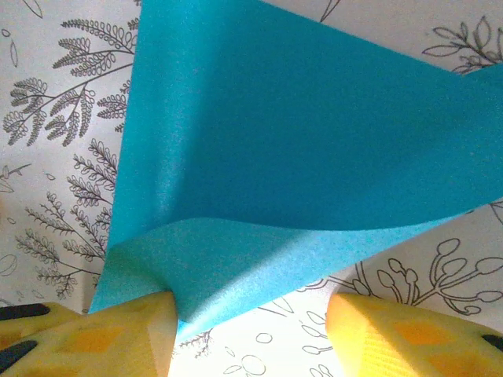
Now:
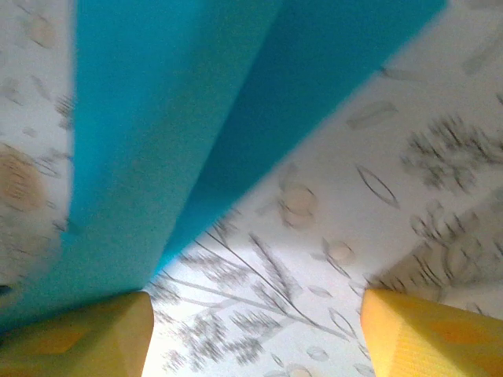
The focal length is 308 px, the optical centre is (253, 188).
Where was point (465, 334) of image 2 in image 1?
on the gripper
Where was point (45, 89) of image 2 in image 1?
out of view
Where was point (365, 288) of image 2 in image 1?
moved
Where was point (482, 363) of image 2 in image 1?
on the gripper
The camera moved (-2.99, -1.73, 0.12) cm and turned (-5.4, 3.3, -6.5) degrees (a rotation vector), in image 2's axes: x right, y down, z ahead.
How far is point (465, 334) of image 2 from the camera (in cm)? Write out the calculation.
In image 1: it moves with the camera, so can't triangulate
Depth by eye ~ 6.9 cm
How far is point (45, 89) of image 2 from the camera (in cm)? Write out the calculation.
In image 1: out of view, so can't triangulate
Depth by eye ~ 10.5 cm
